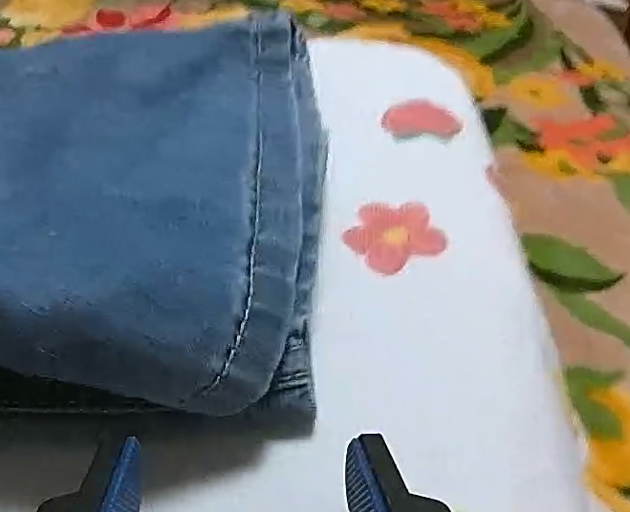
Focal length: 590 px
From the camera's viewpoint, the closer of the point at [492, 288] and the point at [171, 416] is the point at [171, 416].
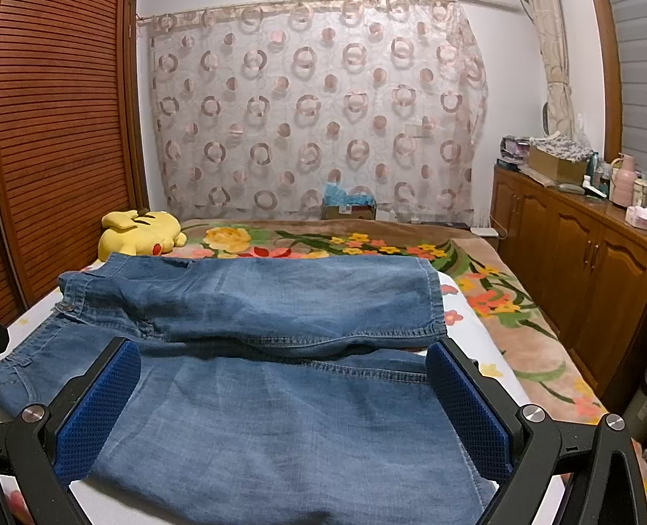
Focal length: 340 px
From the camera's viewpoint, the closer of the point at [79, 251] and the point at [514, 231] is the point at [79, 251].
